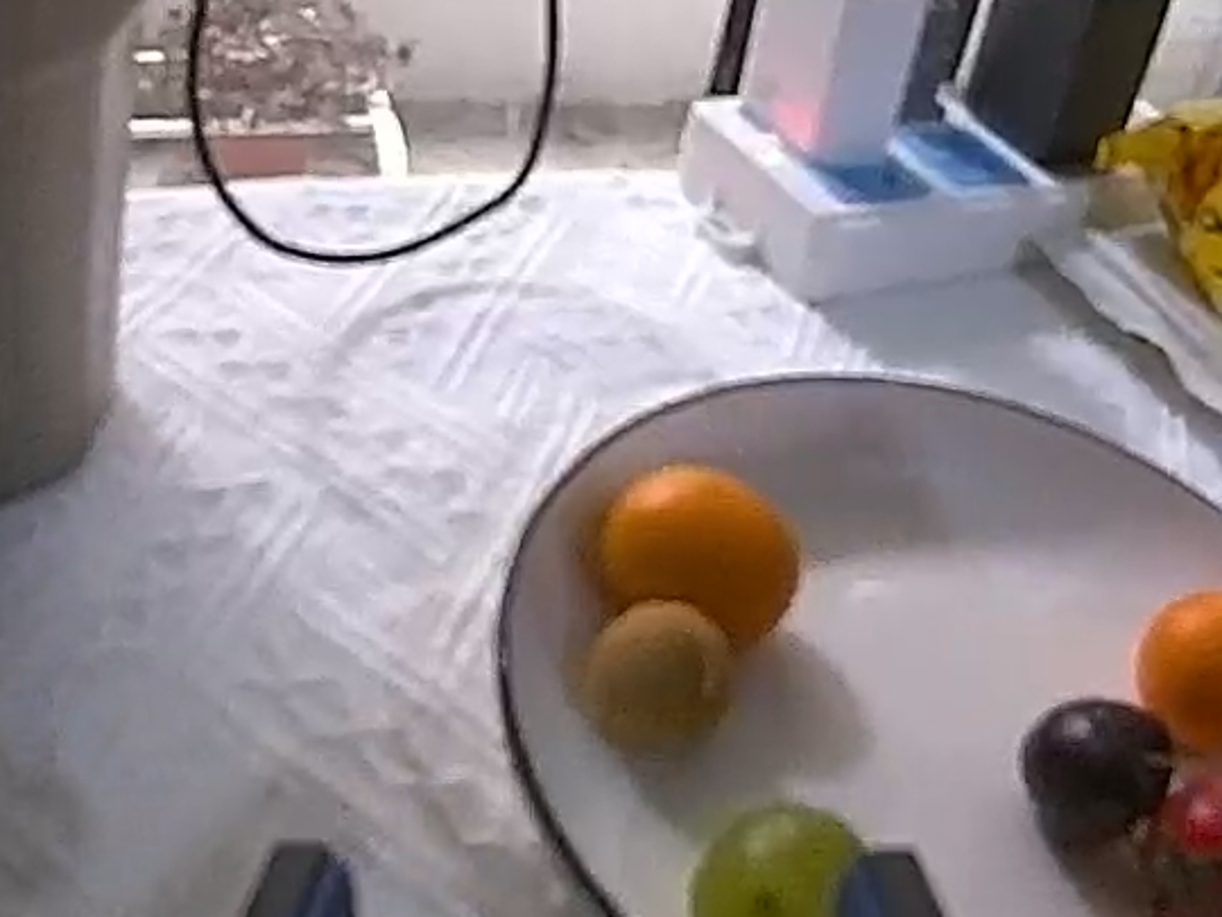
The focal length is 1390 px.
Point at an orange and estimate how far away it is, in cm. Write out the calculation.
Position in the image: (698, 537)
Opposite edges: (601, 520), (798, 579)
Size in pixels = √((798 − 601)² + (579 − 520)²) = 206 px
Real size ≈ 3.7 cm
Distance = focal length × real size / size in pixels = 1390 × 3.7 / 206 = 25.0 cm
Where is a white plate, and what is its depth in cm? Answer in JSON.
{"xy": [987, 558], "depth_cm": 29.2}
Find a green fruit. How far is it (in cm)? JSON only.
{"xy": [772, 875], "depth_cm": 19.4}
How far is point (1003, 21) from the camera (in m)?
0.389
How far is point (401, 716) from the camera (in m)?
0.246
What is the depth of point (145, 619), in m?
0.251
